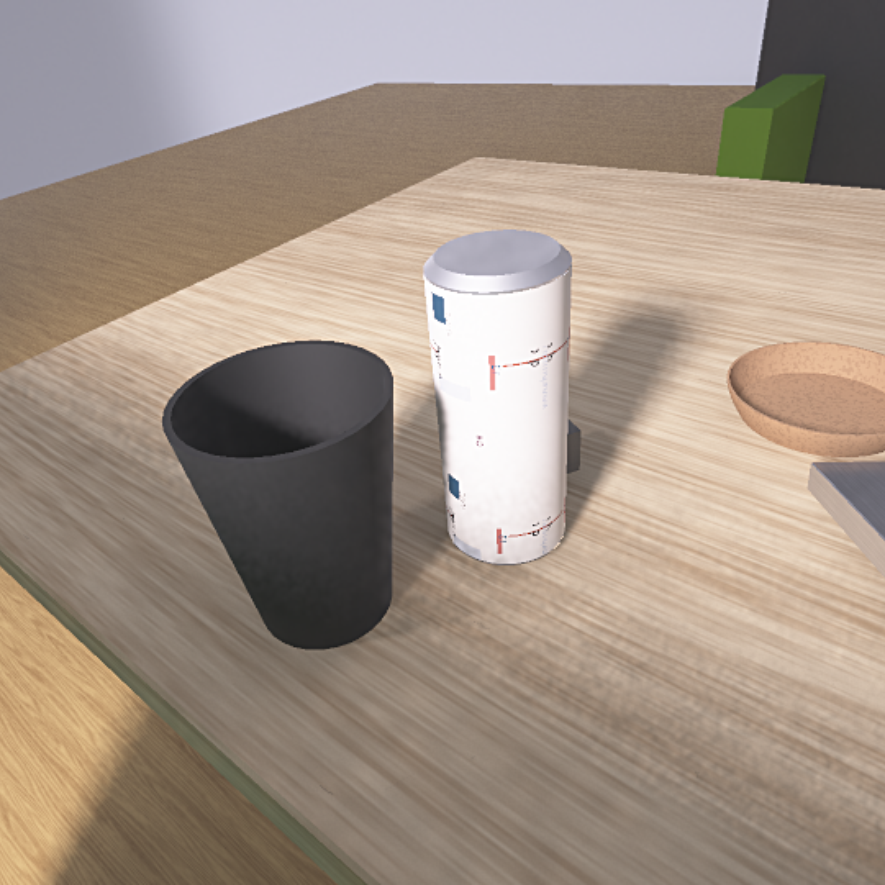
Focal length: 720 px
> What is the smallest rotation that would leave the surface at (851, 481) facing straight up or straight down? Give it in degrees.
13
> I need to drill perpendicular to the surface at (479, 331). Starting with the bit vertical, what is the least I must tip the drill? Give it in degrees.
90
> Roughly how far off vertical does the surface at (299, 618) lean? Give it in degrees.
7
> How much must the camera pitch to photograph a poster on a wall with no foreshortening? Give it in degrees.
35
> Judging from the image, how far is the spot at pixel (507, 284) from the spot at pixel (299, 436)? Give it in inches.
4.5
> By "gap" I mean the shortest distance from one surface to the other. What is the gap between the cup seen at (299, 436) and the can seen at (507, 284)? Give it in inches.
0.8
